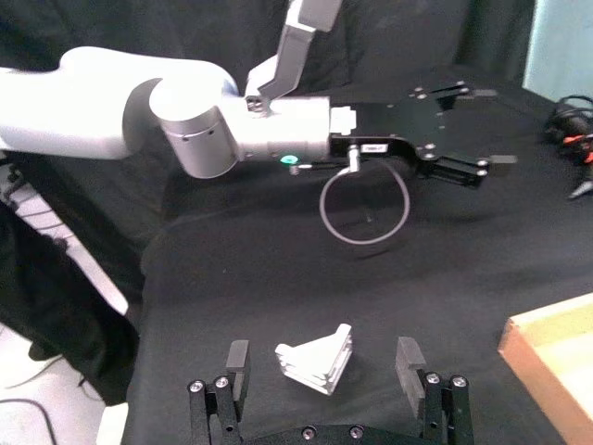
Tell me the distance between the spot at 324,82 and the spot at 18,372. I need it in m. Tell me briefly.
Measured in 3D, the distance from the spot at 324,82 to the spot at 18,372 is 1.299 metres.
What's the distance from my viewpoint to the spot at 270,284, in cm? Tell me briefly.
The estimated depth of the spot at 270,284 from the camera is 34.5 centimetres.
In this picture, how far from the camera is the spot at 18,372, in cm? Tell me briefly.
The camera is separated from the spot at 18,372 by 117.2 centimetres.
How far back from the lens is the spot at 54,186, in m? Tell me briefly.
Measured from the camera, the spot at 54,186 is 0.932 metres away.
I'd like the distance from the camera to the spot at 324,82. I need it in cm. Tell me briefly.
In this image, the depth of the spot at 324,82 is roughly 80.0 centimetres.
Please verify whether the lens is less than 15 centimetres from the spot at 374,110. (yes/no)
no
